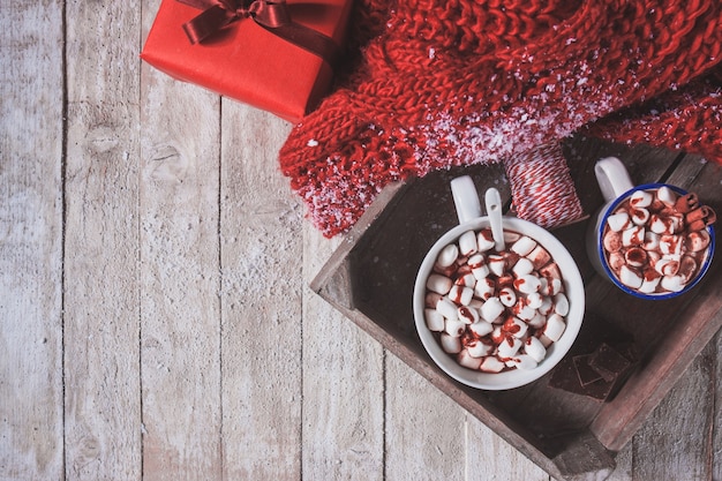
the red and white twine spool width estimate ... 4 centimeters
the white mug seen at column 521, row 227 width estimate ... 12 centimeters
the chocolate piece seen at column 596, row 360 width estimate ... 5 centimeters
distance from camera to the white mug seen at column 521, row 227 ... 73 centimeters
